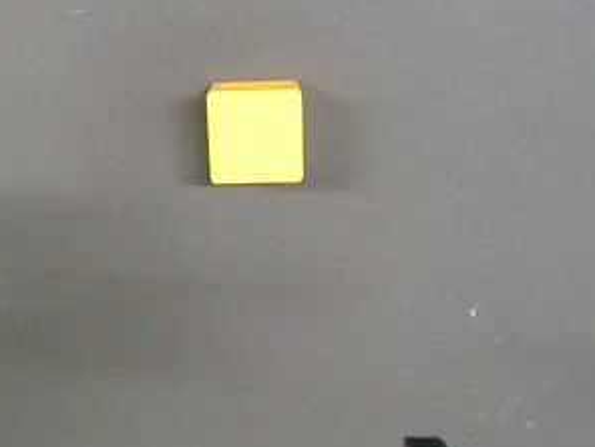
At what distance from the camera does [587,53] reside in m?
0.459

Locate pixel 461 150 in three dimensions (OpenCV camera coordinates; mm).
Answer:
(95, -44, 469)

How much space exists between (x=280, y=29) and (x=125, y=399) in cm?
25.3

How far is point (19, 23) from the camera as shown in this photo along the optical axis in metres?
0.435

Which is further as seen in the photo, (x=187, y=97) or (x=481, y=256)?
(x=481, y=256)

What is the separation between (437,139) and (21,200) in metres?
0.253

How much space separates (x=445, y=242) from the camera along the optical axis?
19.04 inches

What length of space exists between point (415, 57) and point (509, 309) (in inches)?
6.53

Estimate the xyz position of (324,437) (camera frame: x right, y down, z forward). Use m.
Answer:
(0.016, 0.138, 0.513)

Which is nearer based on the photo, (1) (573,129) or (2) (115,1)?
(2) (115,1)

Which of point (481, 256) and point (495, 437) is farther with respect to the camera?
point (495, 437)

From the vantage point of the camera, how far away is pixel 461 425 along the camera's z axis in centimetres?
51.6

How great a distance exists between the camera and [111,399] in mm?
499

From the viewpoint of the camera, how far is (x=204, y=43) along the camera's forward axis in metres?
0.444

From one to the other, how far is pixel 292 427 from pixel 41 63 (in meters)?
0.277

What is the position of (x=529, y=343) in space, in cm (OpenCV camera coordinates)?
(14.2, 7.4, 50.4)

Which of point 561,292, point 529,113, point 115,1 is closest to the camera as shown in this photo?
point 115,1

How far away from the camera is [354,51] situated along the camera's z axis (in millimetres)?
451

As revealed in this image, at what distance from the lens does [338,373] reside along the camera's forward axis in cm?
50.2

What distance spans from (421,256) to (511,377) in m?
0.099

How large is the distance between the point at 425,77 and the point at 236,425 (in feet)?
0.814

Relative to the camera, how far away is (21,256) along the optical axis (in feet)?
1.544

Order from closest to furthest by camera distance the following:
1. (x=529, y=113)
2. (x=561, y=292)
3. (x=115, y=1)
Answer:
(x=115, y=1) → (x=529, y=113) → (x=561, y=292)
